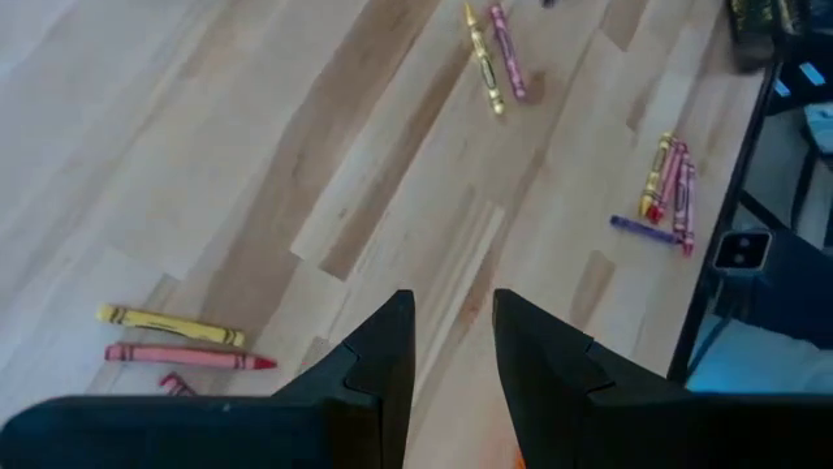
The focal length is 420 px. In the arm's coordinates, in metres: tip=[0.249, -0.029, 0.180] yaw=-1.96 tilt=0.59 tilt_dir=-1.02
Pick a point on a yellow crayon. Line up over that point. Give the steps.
Yellow crayon: at (132, 318)
Going straight down, the gripper lands at: (331, 297)
Error right in the image ≈ -0.115 m
Error up in the image ≈ -0.012 m
Image right, in the arm's axes = (cos(yaw), sin(yaw)) = (cos(-1.96), sin(-1.96)) = (-0.379, -0.925)
Image up, in the arm's axes = (-sin(yaw), cos(yaw)) = (0.925, -0.379)
Move = error right × image right + error up × image up = -0.115 × (-0.379, -0.925) + (-0.012) × (0.925, -0.379) = (0.032, 0.111) m
Goal = tip + move = (0.249, -0.029) + (0.032, 0.111) = (0.281, 0.082) m
Length of the move = √(0.032² + 0.111²) = 0.116 m
Lined up to begin with (within 0.02 m)? 0.116 ≥ 0.02, so no
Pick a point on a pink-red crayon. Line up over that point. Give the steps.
Pink-red crayon: at (122, 352)
Going straight down, the gripper lands at: (331, 297)
Error right in the image ≈ -0.119 m
Error up in the image ≈ -0.031 m
Image right, in the arm's axes = (cos(yaw), sin(yaw)) = (cos(-1.96), sin(-1.96)) = (-0.379, -0.925)
Image up, in the arm's axes = (-sin(yaw), cos(yaw)) = (0.925, -0.379)
Move = error right × image right + error up × image up = -0.119 × (-0.379, -0.925) + (-0.031) × (0.925, -0.379) = (0.016, 0.122) m
Goal = tip + move = (0.249, -0.029) + (0.016, 0.122) = (0.265, 0.093) m
Length of the move = √(0.016² + 0.122²) = 0.123 m
Lined up to begin with (within 0.02 m)? 0.123 ≥ 0.02, so no
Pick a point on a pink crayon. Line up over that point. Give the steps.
Pink crayon: at (499, 28)
Going straight down, the gripper lands at: (331, 297)
Error right in the image ≈ 0.132 m
Error up in the image ≈ 0.224 m
Image right, in the arm's axes = (cos(yaw), sin(yaw)) = (cos(-1.96), sin(-1.96)) = (-0.379, -0.925)
Image up, in the arm's axes = (-sin(yaw), cos(yaw)) = (0.925, -0.379)
Move = error right × image right + error up × image up = 0.132 × (-0.379, -0.925) + 0.224 × (0.925, -0.379) = (0.157, -0.207) m
Goal = tip + move = (0.249, -0.029) + (0.157, -0.207) = (0.406, -0.236) m
Length of the move = √(0.157² + (-0.207)²) = 0.260 m
Lined up to begin with (within 0.02 m)? 0.260 ≥ 0.02, so no
